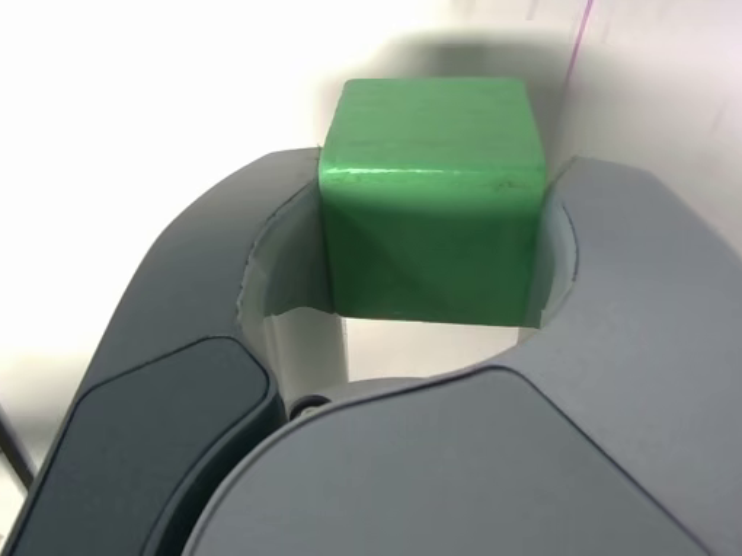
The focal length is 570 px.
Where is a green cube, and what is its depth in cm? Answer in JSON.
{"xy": [434, 200], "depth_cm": 9.9}
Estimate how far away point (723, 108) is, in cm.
17.1
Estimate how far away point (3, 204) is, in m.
0.245
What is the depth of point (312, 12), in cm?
17.6
